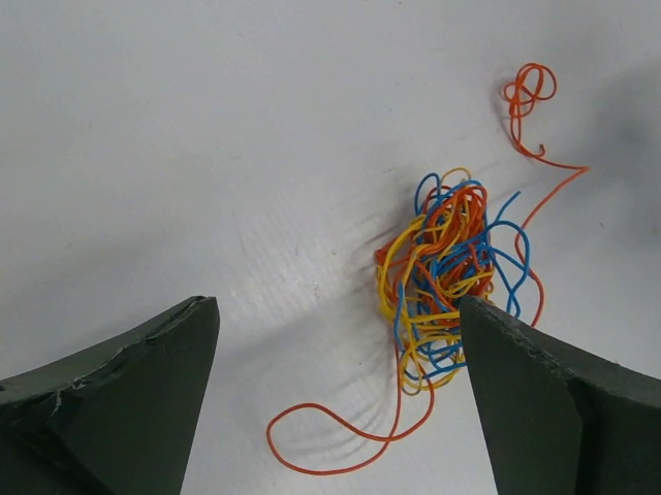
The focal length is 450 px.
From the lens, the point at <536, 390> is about 8.9 centimeters away.
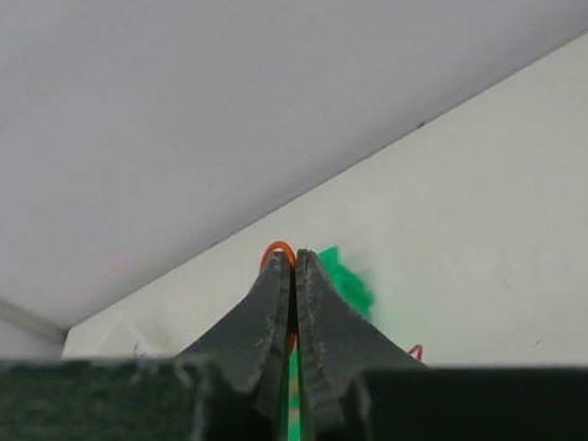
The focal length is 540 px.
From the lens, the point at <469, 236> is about 60.5 centimeters away.
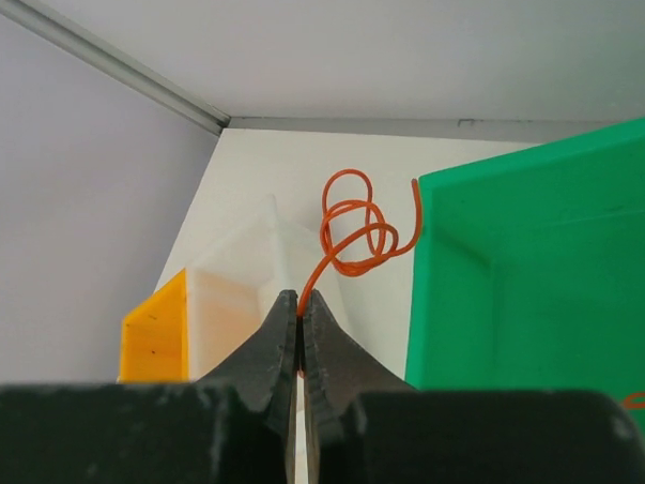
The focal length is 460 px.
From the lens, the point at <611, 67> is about 25.8 centimeters away.
